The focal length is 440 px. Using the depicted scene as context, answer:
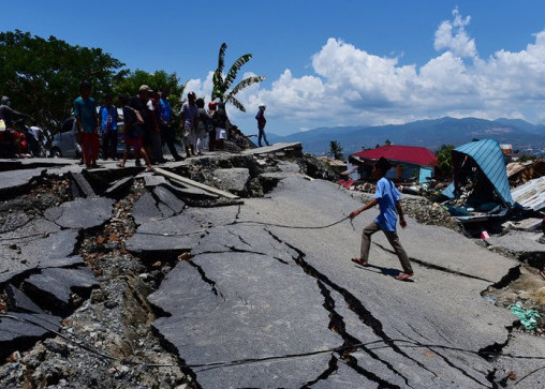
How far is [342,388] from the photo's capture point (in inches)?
115

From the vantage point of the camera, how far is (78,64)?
22.9 meters

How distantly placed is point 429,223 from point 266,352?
695 centimetres

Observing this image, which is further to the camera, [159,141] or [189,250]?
[159,141]

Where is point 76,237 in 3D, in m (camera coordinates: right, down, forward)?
(-2.40, 0.54, 5.54)

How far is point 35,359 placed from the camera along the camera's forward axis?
283 cm

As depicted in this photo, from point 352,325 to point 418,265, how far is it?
10.1 ft

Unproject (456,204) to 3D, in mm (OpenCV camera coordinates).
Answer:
(6077, 321, 14237)

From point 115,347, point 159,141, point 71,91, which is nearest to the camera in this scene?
point 115,347

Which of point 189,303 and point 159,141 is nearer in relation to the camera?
point 189,303

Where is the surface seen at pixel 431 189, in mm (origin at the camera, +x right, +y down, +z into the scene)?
(6767, -221, 18397)

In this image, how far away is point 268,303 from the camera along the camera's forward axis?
13.3 ft

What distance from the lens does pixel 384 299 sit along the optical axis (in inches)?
187

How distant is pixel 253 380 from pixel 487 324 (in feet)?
10.2

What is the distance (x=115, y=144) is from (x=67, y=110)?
14316mm

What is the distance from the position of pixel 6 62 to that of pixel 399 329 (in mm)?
22146

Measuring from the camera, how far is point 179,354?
3.31 meters

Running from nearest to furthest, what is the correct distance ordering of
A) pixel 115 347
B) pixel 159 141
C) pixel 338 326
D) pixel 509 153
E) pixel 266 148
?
pixel 115 347 < pixel 338 326 < pixel 159 141 < pixel 266 148 < pixel 509 153

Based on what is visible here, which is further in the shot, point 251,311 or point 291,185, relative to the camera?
point 291,185

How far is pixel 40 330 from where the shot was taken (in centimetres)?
316

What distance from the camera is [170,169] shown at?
321 inches

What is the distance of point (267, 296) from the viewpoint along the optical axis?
13.8 ft

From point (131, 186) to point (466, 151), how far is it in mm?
10823
